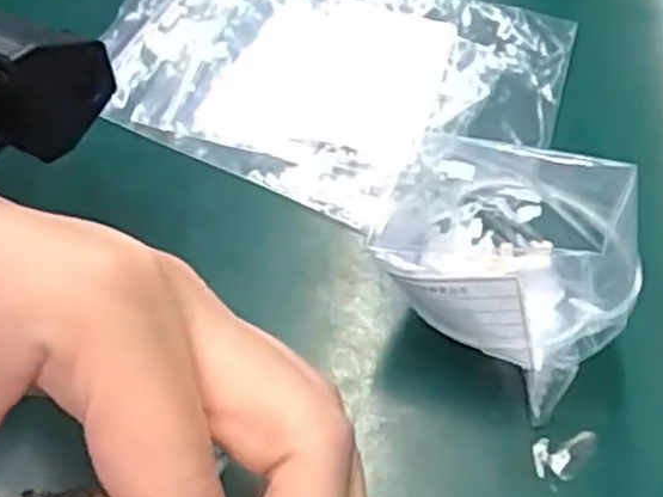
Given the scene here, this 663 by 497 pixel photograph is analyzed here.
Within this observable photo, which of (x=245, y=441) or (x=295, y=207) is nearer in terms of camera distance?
(x=245, y=441)

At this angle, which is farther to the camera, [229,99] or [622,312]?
[229,99]

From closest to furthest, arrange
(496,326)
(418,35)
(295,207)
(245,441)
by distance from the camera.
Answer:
(245,441) → (496,326) → (295,207) → (418,35)

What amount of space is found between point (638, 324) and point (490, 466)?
67 millimetres

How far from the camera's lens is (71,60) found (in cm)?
22.7

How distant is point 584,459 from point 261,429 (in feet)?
0.429

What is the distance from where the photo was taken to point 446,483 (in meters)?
0.259

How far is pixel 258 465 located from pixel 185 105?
0.191 meters

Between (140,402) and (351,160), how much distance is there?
17.4 cm

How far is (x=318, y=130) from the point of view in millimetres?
315

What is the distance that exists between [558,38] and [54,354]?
0.837 feet

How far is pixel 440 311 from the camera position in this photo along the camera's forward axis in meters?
0.241

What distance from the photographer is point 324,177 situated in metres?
0.309

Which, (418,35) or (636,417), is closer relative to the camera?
(636,417)

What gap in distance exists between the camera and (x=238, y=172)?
0.312m

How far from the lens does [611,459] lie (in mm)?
254

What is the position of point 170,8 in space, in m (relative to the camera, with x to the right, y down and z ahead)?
(-0.066, -0.099, 0.352)

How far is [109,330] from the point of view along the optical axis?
0.491ft

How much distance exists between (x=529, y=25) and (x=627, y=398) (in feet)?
0.509

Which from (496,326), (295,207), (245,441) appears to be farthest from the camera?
(295,207)

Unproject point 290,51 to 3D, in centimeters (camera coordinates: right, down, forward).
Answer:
(-1.6, -7.8, 33.7)

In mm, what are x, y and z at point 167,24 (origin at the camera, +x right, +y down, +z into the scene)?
(-66, -91, 347)

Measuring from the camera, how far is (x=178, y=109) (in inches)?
12.73
